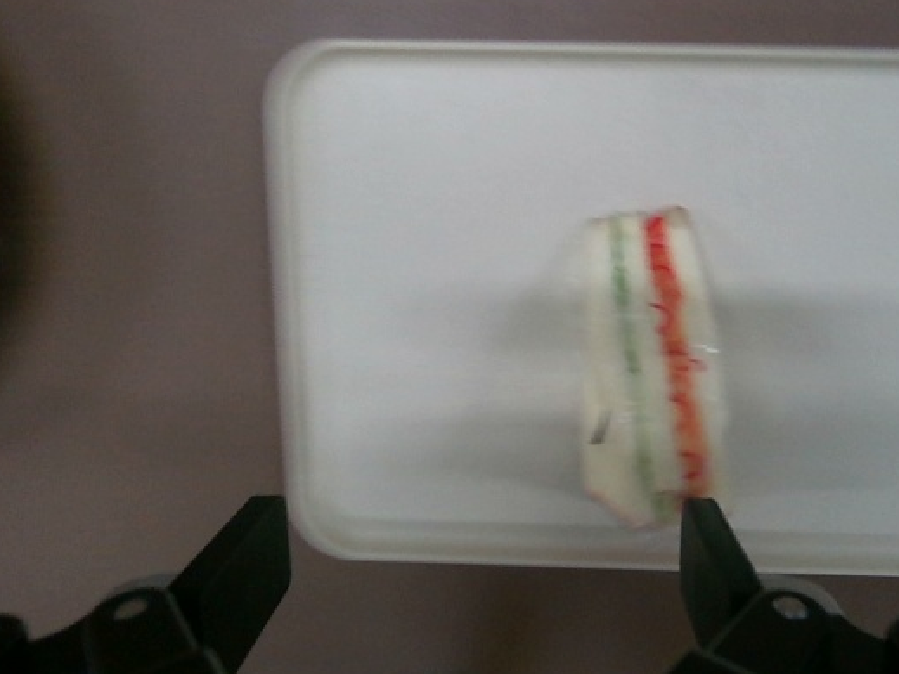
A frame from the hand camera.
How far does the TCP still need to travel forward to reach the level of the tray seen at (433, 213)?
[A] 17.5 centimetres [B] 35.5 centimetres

A

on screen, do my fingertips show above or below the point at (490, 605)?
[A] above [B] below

A

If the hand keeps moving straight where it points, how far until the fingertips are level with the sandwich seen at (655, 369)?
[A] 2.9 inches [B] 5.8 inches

B

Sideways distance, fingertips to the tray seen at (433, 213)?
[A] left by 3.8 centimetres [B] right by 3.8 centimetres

A

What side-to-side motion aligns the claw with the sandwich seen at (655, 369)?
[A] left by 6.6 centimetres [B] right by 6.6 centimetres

B

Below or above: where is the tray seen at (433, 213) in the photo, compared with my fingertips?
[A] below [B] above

B

